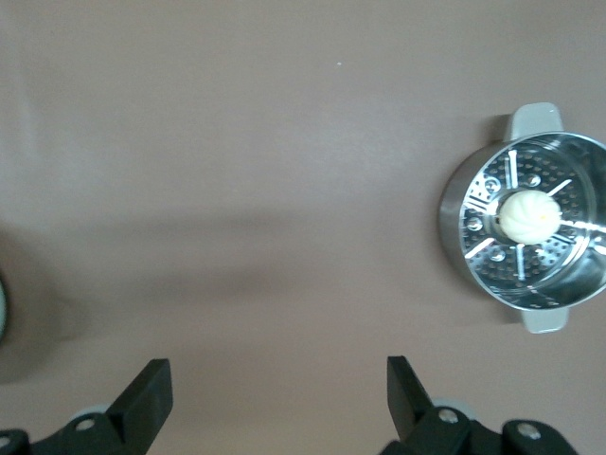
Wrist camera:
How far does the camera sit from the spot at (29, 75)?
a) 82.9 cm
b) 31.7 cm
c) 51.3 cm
c

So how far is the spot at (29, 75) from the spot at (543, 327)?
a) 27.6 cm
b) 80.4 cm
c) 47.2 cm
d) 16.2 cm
b

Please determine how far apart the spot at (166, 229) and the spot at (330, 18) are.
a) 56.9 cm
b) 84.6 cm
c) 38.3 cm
c

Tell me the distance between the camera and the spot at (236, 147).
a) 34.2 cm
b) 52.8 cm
b

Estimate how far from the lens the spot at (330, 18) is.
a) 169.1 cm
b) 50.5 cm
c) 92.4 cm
b

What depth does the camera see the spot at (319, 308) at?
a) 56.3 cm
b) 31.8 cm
a

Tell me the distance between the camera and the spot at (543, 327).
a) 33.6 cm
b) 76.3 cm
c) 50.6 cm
c

